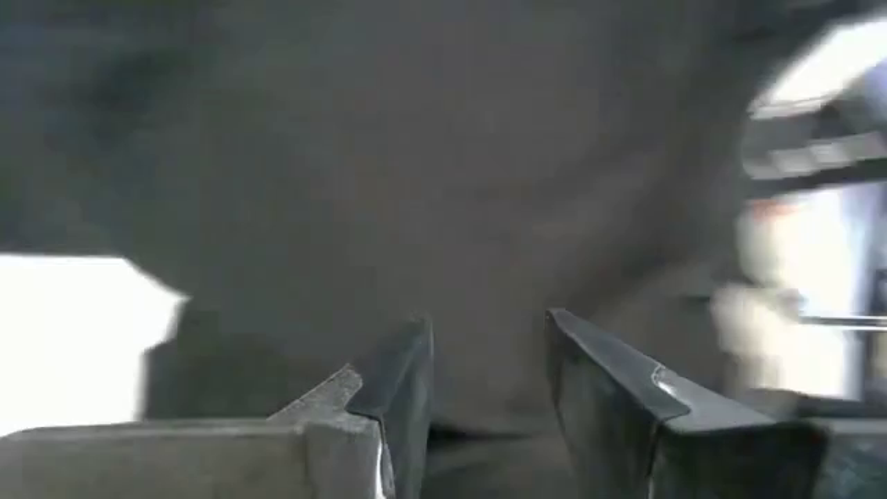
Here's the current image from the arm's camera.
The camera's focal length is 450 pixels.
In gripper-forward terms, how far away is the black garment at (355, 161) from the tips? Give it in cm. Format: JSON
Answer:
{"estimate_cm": 16.6}
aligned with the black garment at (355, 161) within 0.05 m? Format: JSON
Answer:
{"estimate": false}
